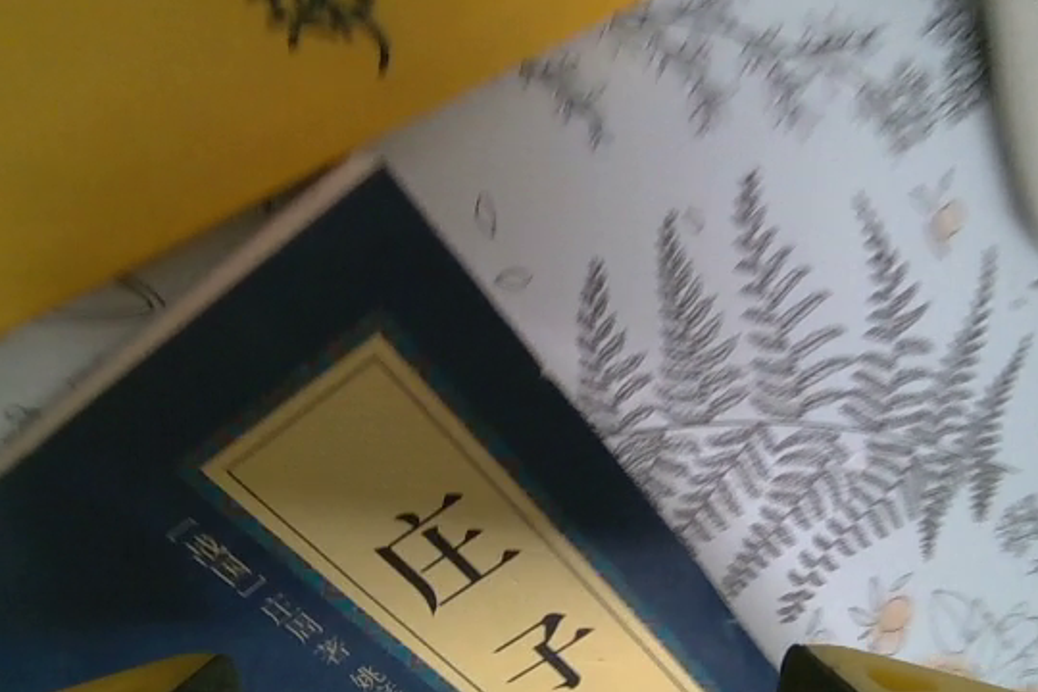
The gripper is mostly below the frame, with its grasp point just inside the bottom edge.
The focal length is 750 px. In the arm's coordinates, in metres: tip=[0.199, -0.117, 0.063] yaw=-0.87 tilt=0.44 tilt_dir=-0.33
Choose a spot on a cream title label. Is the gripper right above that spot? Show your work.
Cream title label: at (460, 562)
Where the gripper would land: (457, 609)
Error right in the image ≈ 0.000 m
Error up in the image ≈ 0.008 m
Image right, in the arm's axes = (cos(yaw), sin(yaw)) = (cos(-0.87), sin(-0.87)) = (0.645, -0.764)
Image up, in the arm's axes = (-sin(yaw), cos(yaw)) = (0.764, 0.645)
Move = error right × image right + error up × image up = 0.000 × (0.645, -0.764) + 0.008 × (0.764, 0.645) = (0.006, 0.005) m
Target = tip + move = (0.199, -0.117) + (0.006, 0.005) = (0.205, -0.112) m
Distance to move = √(0.006² + 0.005²) = 0.008 m
Lined up (within 0.02 m)? 0.008 < 0.02, so yes
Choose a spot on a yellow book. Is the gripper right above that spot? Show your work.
Yellow book: at (164, 120)
Where the gripper would land: (457, 609)
Error right in the image ≈ -0.034 m
Error up in the image ≈ 0.070 m
Image right, in the arm's axes = (cos(yaw), sin(yaw)) = (cos(-0.87), sin(-0.87)) = (0.645, -0.764)
Image up, in the arm's axes = (-sin(yaw), cos(yaw)) = (0.764, 0.645)
Move = error right × image right + error up × image up = -0.034 × (0.645, -0.764) + 0.070 × (0.764, 0.645) = (0.032, 0.071) m
Target = tip + move = (0.199, -0.117) + (0.032, 0.071) = (0.231, -0.046) m
Distance to move = √(0.032² + 0.071²) = 0.078 m
Lined up (within 0.02 m)? 0.078 ≥ 0.02, so no
